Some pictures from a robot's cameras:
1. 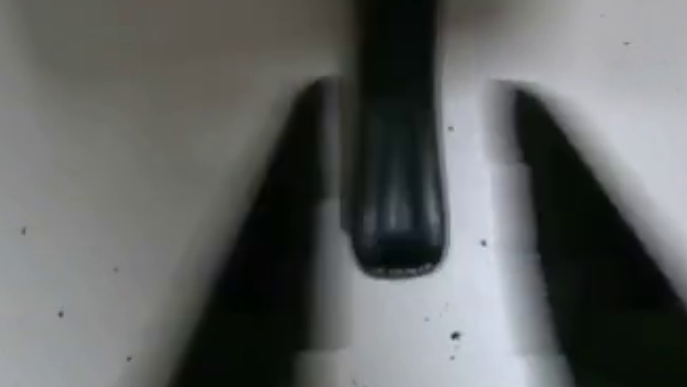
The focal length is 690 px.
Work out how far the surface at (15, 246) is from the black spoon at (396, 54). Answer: approximately 99 mm
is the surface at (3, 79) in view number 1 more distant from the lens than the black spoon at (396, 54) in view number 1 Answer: yes
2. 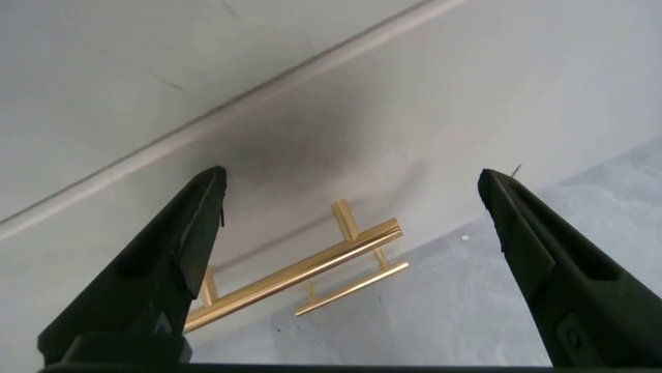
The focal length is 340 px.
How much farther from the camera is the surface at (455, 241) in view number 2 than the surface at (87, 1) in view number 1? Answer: 486 mm
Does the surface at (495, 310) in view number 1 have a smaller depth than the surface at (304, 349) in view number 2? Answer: yes
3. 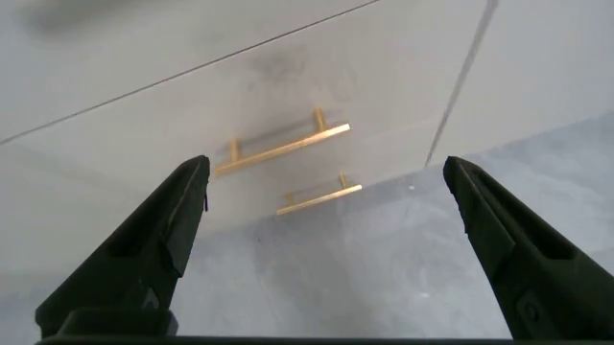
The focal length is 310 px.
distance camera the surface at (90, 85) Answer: approximately 248 mm
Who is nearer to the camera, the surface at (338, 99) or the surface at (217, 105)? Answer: the surface at (217, 105)
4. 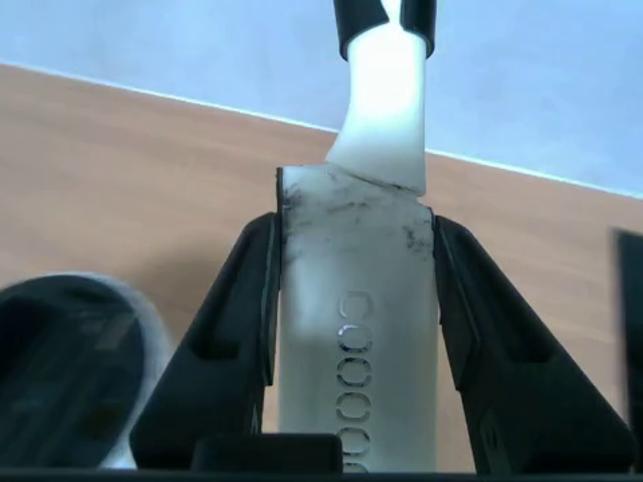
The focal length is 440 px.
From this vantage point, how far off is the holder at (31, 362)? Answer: approximately 252 mm
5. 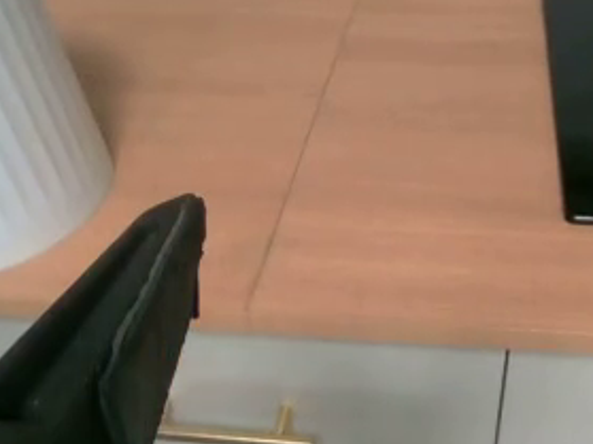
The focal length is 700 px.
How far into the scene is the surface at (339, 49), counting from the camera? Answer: approximately 630 mm
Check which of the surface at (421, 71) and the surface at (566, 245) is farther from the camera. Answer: the surface at (421, 71)
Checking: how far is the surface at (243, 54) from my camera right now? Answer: approximately 639 mm
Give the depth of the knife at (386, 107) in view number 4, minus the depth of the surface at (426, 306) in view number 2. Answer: -467 mm
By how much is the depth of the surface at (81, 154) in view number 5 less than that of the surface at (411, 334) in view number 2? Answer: 93 mm
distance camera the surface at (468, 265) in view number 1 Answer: approximately 174 mm
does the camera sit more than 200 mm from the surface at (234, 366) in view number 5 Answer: yes
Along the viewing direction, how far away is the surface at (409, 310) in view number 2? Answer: approximately 606 mm
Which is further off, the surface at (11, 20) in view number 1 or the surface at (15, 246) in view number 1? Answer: the surface at (15, 246) in view number 1
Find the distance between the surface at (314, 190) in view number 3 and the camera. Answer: approximately 636 mm
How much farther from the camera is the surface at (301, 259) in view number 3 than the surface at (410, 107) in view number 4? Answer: 629 mm
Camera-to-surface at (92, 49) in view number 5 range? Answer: approximately 668 mm
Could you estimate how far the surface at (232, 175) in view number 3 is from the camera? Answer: approximately 467 mm
